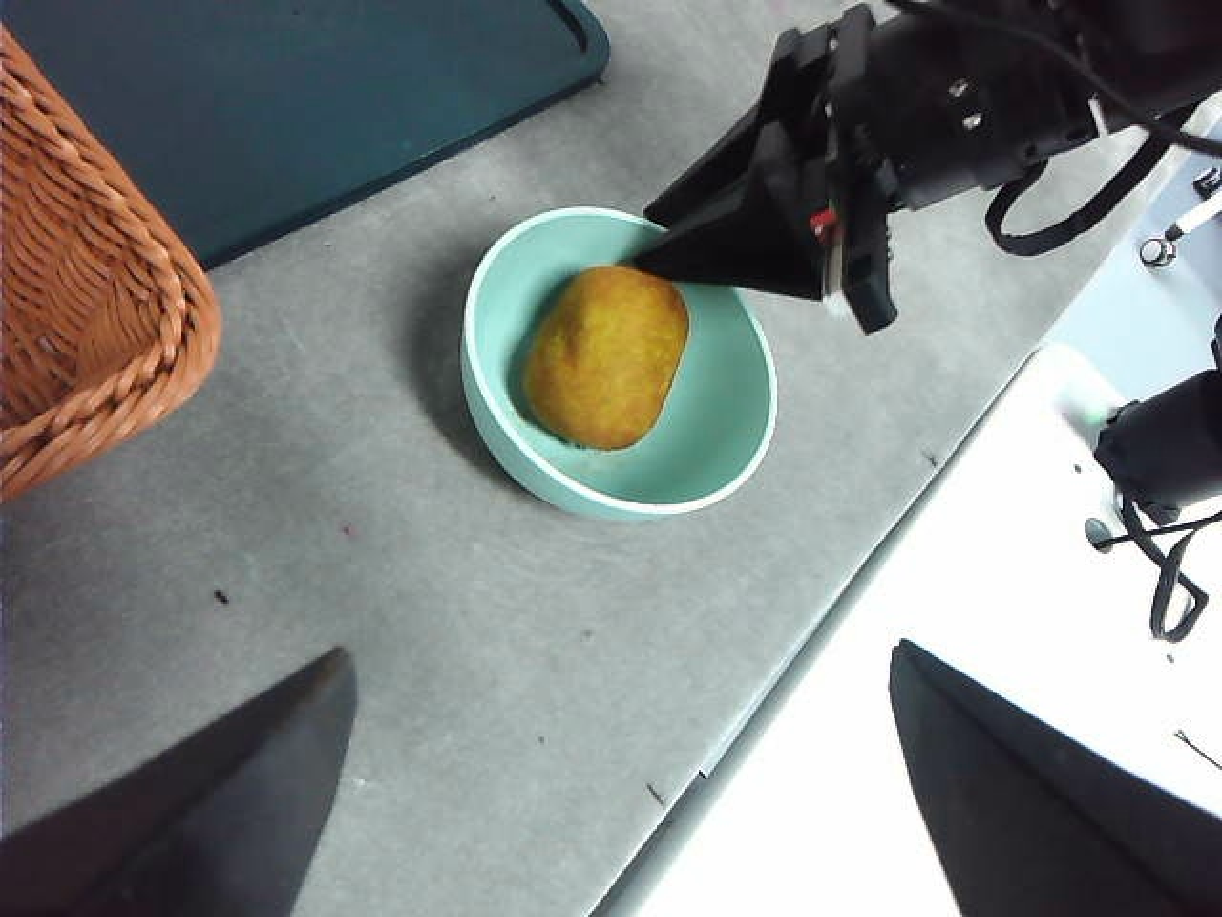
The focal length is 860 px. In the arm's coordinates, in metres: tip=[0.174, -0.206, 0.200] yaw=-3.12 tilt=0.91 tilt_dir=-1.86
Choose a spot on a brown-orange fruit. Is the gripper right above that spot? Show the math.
Brown-orange fruit: at (606, 354)
Going straight down, the gripper lands at: (414, 813)
Error right in the image ~ 0.042 m
Error up in the image ~ 0.151 m
Image right, in the arm's axes = (cos(yaw), sin(yaw)) = (cos(-3.12), sin(-3.12)) = (-1.000, -0.022)
Image up, in the arm's axes = (-sin(yaw), cos(yaw)) = (0.022, -1.000)
Move = error right * image right + error up * image up = 0.042 * (-1.000, -0.022) + 0.151 * (0.022, -1.000) = (-0.039, -0.152) m
Target = tip + move = (0.174, -0.206) + (-0.039, -0.152) = (0.135, -0.358) m
Distance to move = sqrt((-0.039)**2 + (-0.152)**2) = 0.157 m
Lined up (within 0.02 m)? 0.157 >= 0.02, so no
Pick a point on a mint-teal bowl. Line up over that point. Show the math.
Mint-teal bowl: at (726, 430)
Going straight down, the gripper lands at: (414, 813)
Error right in the image ~ 0.096 m
Error up in the image ~ 0.136 m
Image right, in the arm's axes = (cos(yaw), sin(yaw)) = (cos(-3.12), sin(-3.12)) = (-1.000, -0.022)
Image up, in the arm's axes = (-sin(yaw), cos(yaw)) = (0.022, -1.000)
Move = error right * image right + error up * image up = 0.096 * (-1.000, -0.022) + 0.136 * (0.022, -1.000) = (-0.093, -0.138) m
Target = tip + move = (0.174, -0.206) + (-0.093, -0.138) = (0.081, -0.344) m
Distance to move = sqrt((-0.093)**2 + (-0.138)**2) = 0.166 m
Lined up before moving (within 0.02 m)? 0.166 >= 0.02, so no
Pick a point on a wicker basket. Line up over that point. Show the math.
Wicker basket: at (79, 285)
Going straight down, the gripper lands at: (414, 813)
Error right in the image ~ -0.120 m
Error up in the image ~ 0.133 m
Image right, in the arm's axes = (cos(yaw), sin(yaw)) = (cos(-3.12), sin(-3.12)) = (-1.000, -0.022)
Image up, in the arm's axes = (-sin(yaw), cos(yaw)) = (0.022, -1.000)
Move = error right * image right + error up * image up = -0.120 * (-1.000, -0.022) + 0.133 * (0.022, -1.000) = (0.123, -0.130) m
Target = tip + move = (0.174, -0.206) + (0.123, -0.130) = (0.297, -0.336) m
Distance to move = sqrt(0.123**2 + (-0.130)**2) = 0.179 m
Lined up before moving (within 0.02 m)? 0.179 >= 0.02, so no
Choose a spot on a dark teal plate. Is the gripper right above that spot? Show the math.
Dark teal plate: at (289, 98)
Going straight down, the gripper lands at: (414, 813)
Error right in the image ~ -0.082 m
Error up in the image ~ 0.259 m
Image right, in the arm's axes = (cos(yaw), sin(yaw)) = (cos(-3.12), sin(-3.12)) = (-1.000, -0.022)
Image up, in the arm's axes = (-sin(yaw), cos(yaw)) = (0.022, -1.000)
Move = error right * image right + error up * image up = -0.082 * (-1.000, -0.022) + 0.259 * (0.022, -1.000) = (0.088, -0.257) m
Target = tip + move = (0.174, -0.206) + (0.088, -0.257) = (0.262, -0.463) m
Distance to move = sqrt(0.088**2 + (-0.257)**2) = 0.272 m
Lined up (within 0.02 m)? 0.272 >= 0.02, so no
